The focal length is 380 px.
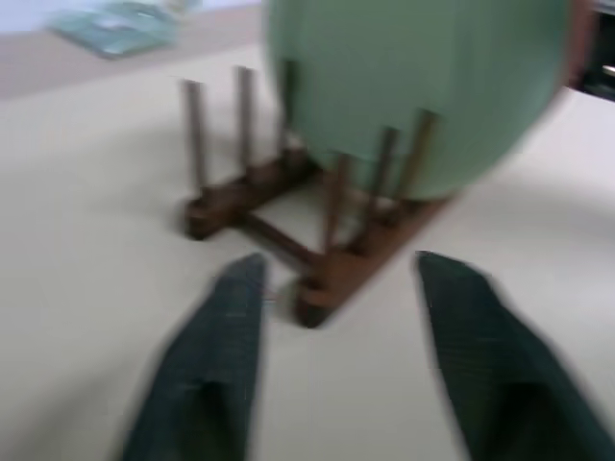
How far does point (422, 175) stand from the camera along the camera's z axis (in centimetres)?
22.8

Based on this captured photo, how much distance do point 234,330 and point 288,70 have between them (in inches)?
8.08

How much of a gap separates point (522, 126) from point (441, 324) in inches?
6.73

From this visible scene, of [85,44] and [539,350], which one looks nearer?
[539,350]

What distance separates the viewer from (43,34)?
1.663 feet

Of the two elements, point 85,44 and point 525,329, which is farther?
point 85,44

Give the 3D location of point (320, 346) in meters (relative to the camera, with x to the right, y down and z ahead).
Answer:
(0.006, 0.058, 0.192)

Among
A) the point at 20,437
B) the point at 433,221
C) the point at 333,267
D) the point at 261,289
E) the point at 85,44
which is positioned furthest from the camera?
the point at 85,44

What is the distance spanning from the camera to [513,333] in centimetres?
6.9

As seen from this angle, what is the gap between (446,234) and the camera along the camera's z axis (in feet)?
0.899

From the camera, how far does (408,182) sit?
0.742ft

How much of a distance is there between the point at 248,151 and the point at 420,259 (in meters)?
0.168

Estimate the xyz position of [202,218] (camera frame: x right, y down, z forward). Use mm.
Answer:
(-63, -7, 230)

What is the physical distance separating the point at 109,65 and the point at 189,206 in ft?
1.049

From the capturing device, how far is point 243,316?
7.6 centimetres

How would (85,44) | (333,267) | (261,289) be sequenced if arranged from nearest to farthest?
(261,289) → (333,267) → (85,44)

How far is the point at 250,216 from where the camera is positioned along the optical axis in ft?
0.802

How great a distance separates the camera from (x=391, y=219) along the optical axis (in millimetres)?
242

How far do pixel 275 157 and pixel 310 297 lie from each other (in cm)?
13.5

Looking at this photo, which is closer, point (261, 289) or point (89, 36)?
point (261, 289)

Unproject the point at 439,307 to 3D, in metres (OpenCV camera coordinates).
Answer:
(0.030, 0.018, 0.088)

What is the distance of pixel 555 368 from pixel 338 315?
14.7cm

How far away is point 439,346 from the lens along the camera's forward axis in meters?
0.086
